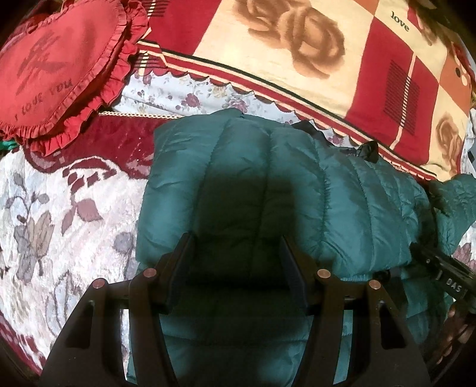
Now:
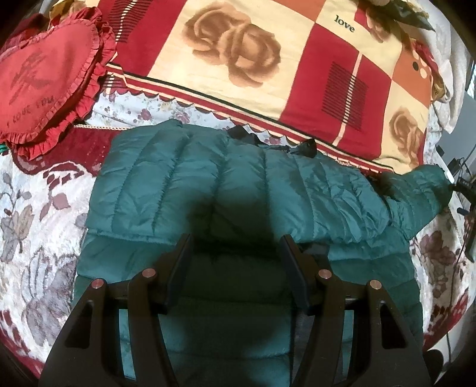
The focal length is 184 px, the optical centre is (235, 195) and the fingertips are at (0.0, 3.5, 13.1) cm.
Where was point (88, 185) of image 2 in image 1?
[124, 191]
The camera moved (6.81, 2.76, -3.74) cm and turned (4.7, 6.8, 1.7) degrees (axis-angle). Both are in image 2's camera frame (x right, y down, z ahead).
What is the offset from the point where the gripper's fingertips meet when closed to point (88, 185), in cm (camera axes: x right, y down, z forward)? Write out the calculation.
In image 1: (124, 191)
Lens distortion: too large to triangulate
Depth ≈ 20.9 cm
Right of the camera ≈ -22.1 cm
Down from the camera ≈ -1.4 cm
From the fingertips = (right, down, depth) − fingertips = (-22.1, -1.4, 20.9) − (0.0, 3.5, 13.1) = (-22.1, -4.9, 7.8) cm
Is that point where the fingertips would close? no
